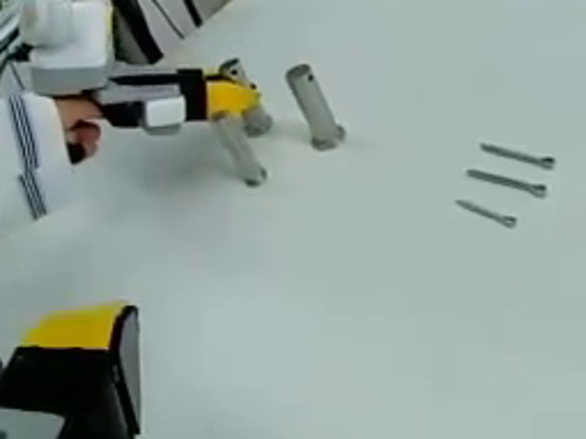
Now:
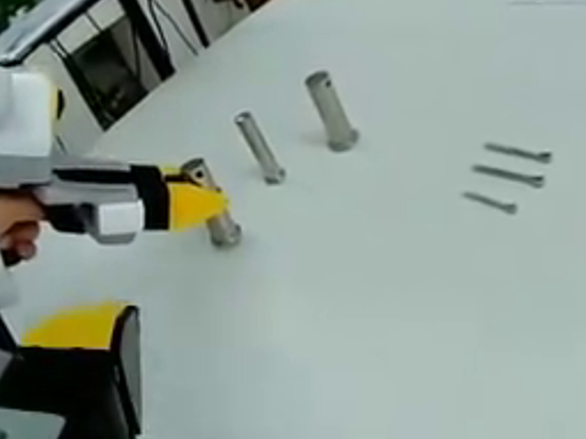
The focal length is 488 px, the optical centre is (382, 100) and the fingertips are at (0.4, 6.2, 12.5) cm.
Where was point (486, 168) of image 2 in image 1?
[483, 173]
